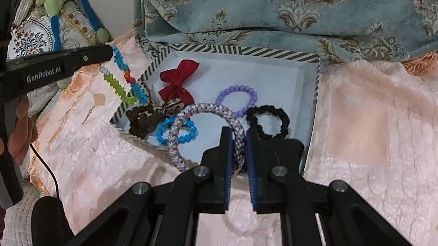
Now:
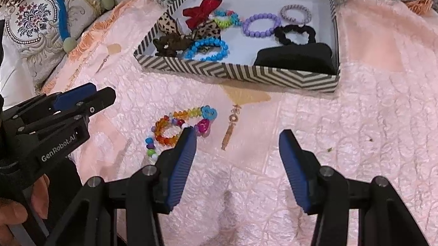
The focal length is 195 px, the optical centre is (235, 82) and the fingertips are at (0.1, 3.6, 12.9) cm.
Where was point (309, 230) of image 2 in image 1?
out of view
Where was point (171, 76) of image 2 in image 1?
[143, 151]
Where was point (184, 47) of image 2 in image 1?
[155, 122]
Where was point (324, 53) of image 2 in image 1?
[293, 150]
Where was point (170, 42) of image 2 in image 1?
[142, 115]
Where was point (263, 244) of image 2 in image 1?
out of view
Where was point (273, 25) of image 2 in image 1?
[248, 103]
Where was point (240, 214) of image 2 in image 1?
out of view
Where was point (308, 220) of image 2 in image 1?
out of view
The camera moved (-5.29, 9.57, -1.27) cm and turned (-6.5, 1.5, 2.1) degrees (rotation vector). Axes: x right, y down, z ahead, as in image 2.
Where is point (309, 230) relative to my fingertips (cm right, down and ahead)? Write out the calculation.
In image 1: out of view, so can't triangulate
Depth ≈ 13.1 cm
Right of the camera ≈ 6.8 cm
Down from the camera ≈ 13.7 cm
From the fingertips = (right, down, depth) − fingertips = (6.8, 13.7, 13.1) − (0.1, 3.6, 12.9) = (6.7, 10.1, 0.2) cm
Is that point where the fingertips would close? no
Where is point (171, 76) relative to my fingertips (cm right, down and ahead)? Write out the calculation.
In image 1: (143, 151)
Lens distortion: too large to triangulate
Depth ≈ 30.0 cm
Right of the camera ≈ -10.3 cm
Down from the camera ≈ -1.0 cm
From the fingertips = (right, down, depth) − fingertips = (-10.3, -1.0, 30.0) − (0.1, 3.6, 12.9) = (-10.4, -4.6, 17.1) cm
Is that point where the fingertips would close? no
